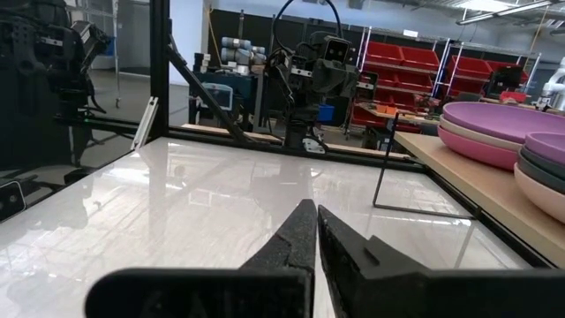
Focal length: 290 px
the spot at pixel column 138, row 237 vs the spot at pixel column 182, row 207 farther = the spot at pixel column 182, row 207
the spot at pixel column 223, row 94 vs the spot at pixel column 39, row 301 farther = the spot at pixel column 223, row 94
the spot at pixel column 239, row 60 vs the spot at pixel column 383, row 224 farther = the spot at pixel column 239, row 60
